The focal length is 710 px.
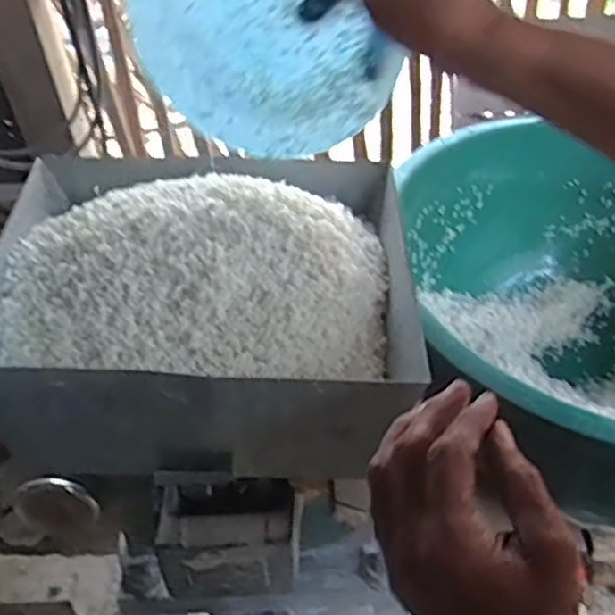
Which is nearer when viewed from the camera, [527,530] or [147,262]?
[527,530]

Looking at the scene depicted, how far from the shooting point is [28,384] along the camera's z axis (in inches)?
17.06

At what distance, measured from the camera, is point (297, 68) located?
44.9 centimetres

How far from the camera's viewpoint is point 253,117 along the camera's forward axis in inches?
18.05

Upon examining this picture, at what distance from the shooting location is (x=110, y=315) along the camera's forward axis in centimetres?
46.6

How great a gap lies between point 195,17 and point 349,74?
0.10m

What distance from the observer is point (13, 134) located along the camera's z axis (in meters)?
1.29

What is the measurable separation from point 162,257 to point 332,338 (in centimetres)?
12.4

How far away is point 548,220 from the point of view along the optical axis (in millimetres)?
769

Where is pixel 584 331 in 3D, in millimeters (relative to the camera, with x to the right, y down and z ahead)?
(293, 24, 739)

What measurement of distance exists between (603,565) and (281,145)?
435 millimetres

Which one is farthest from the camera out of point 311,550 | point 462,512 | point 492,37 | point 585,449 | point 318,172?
point 311,550

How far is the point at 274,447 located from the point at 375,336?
0.10 metres

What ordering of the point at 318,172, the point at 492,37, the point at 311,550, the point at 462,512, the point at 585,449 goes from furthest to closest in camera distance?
the point at 311,550 → the point at 318,172 → the point at 585,449 → the point at 492,37 → the point at 462,512

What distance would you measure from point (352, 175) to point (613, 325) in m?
0.36

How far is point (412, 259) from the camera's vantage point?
2.329 feet

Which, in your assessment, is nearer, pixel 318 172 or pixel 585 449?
pixel 585 449

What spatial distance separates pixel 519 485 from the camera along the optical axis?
33.2cm

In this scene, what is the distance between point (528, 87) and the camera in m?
0.36

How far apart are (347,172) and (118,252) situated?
0.20 m

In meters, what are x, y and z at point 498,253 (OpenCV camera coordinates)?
(0.212, -0.061, 0.771)

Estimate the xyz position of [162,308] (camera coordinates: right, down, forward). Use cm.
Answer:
(-9.2, -0.1, 46.8)

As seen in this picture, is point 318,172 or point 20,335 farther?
point 318,172
